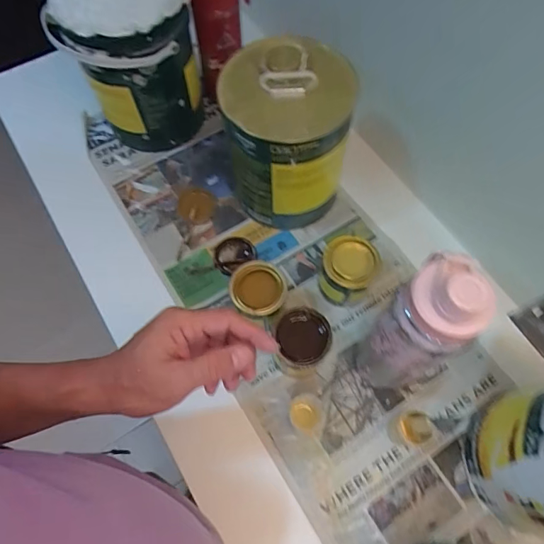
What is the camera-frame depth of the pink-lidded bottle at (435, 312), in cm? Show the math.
Opposite edges: (480, 267), (369, 384)
Real span across the line of sight ≈ 16.9 cm
Apparent span = √((480 - 369)² + (384 - 267)²) = 161 px
Focal length ≈ 430 px
Distance from the camera = focal length · real span / apparent span = 430 · 16.9 / 161 = 45.1 cm
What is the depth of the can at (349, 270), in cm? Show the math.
Opposite edges: (342, 235), (342, 305)
Real span across the line of sight ≈ 9.5 cm
Apparent span = 305 - 235 = 70 px
Distance from the camera = focal length · real span / apparent span = 430 · 9.5 / 70 = 58.4 cm
